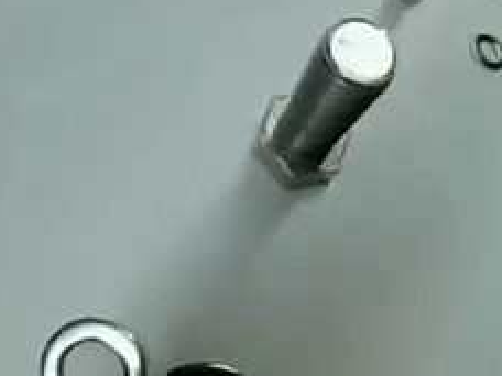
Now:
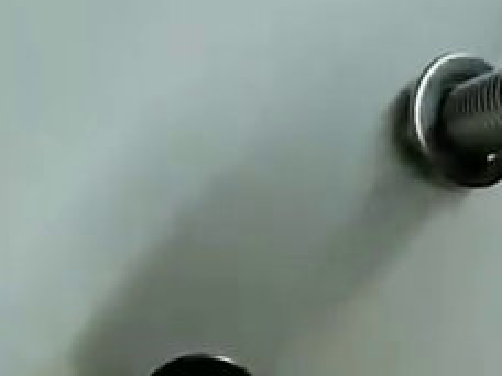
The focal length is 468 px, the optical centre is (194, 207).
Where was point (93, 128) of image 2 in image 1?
[25, 148]
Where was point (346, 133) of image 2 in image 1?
[212, 146]
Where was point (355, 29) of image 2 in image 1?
[222, 70]
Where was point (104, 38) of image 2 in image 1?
[37, 85]
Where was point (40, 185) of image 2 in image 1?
out of view
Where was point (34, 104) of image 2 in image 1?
out of view
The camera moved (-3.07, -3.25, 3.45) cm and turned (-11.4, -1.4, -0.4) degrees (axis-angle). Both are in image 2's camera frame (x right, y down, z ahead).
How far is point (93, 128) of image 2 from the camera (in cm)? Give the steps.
Match in image 1: (25, 148)
Lens distortion: too large to triangulate
Depth by eye: about 12.0 cm
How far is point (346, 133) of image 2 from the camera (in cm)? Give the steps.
Match in image 1: (212, 146)
Lens distortion: too large to triangulate
Depth by eye: about 12.0 cm
